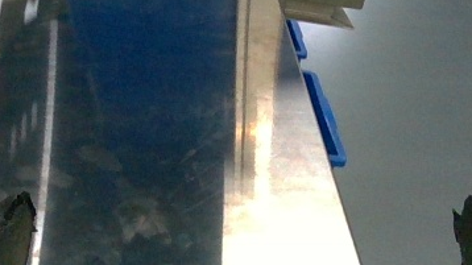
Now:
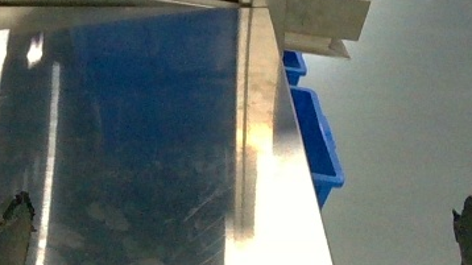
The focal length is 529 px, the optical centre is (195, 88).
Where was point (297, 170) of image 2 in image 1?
[302, 115]
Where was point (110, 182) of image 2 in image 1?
[102, 127]
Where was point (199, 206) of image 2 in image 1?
[197, 148]
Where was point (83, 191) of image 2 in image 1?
[74, 135]
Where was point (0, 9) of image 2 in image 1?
out of view
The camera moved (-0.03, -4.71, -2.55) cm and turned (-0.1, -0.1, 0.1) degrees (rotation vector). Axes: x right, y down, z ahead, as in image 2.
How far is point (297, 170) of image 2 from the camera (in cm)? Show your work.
Match in image 1: (302, 115)
Lens distortion: small
With the camera's turn undone = (302, 115) rotated by (0.1, 0.1, -0.1) degrees = (303, 114)
Shift in y = 114 - 170 = -56 px
Pixels from centre = 114 - 88 = 26 px
Depth = (focal length × move down - pixels from centre × move ahead) / shift = (529 × (-4.71) - 26 × (-2.55)) / (-56) = (-2491.59 - (-66.3)) / (-56) = -2425.29 / (-56) = 43.3 cm
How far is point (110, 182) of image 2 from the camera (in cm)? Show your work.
Match in image 1: (102, 127)
Lens distortion: small
With the camera's turn undone = (102, 127) rotated by (0.1, 0.1, -0.1) degrees = (103, 126)
Shift in y = 126 - 182 = -56 px
Pixels from centre = 126 - 88 = 38 px
Depth = (focal length × move down - pixels from centre × move ahead) / shift = (529 × (-4.71) - 38 × (-2.55)) / (-56) = (-2491.59 - (-96.9)) / (-56) = -2394.69 / (-56) = 42.8 cm
